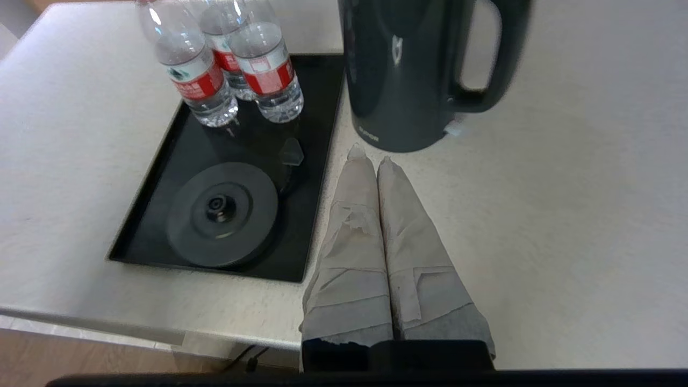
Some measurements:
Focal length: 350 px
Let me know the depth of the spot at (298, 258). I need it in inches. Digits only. 15.1
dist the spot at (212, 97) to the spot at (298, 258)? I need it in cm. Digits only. 24.6
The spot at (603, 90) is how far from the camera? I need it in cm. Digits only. 45.2
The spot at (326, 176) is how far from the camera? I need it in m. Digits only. 0.436
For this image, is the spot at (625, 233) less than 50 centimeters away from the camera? yes
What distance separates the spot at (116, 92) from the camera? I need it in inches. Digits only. 22.4
